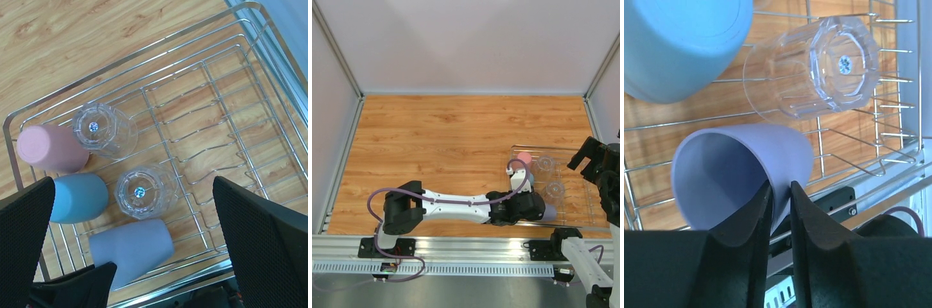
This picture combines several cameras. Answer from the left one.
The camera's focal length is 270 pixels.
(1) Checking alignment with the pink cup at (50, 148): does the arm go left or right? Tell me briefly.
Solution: Left, I think.
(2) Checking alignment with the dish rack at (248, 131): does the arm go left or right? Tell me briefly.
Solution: Right, I think.
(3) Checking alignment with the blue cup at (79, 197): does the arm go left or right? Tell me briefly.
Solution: Left, I think.
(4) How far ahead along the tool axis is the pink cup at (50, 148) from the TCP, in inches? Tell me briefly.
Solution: 5.5 inches or so.
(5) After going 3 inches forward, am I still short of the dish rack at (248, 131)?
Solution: yes
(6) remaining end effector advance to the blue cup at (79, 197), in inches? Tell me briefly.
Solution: 3.5 inches.
